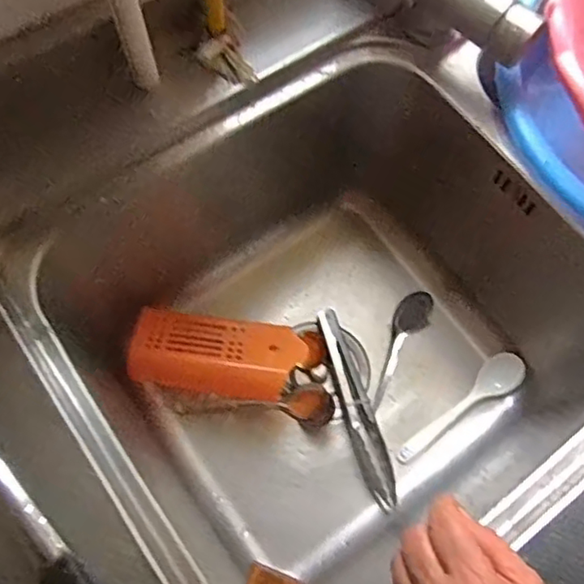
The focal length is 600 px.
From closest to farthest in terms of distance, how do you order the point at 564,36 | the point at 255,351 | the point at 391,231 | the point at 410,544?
the point at 410,544, the point at 564,36, the point at 255,351, the point at 391,231

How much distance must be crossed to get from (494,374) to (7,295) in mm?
479

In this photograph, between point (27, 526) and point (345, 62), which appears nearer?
point (27, 526)

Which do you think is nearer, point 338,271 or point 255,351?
point 255,351

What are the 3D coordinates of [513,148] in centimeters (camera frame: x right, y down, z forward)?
(18.7, -12.1, 50.5)

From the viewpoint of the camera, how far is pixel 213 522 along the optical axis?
1.856 ft

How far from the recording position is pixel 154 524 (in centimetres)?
38.8

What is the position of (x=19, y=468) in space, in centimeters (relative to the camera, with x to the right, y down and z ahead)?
(-17.0, 11.0, 37.0)

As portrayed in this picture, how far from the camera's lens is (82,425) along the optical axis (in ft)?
1.31

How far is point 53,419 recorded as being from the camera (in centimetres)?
39.1

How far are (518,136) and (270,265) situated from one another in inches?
12.20

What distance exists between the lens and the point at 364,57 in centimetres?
54.0

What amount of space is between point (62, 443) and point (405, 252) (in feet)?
1.42

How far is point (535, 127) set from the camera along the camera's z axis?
50.0cm

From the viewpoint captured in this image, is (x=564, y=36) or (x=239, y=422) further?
(x=239, y=422)

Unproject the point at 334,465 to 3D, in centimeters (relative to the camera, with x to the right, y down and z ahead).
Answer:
(4.4, 18.0, 61.6)

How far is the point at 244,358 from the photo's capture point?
590mm

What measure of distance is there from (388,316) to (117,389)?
0.32 m

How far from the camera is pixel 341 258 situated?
0.70 metres

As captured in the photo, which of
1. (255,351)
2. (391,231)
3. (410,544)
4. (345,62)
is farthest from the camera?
(391,231)

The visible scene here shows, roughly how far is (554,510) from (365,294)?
352 millimetres

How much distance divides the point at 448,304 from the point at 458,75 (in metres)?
0.25

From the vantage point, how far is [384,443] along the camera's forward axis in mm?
614
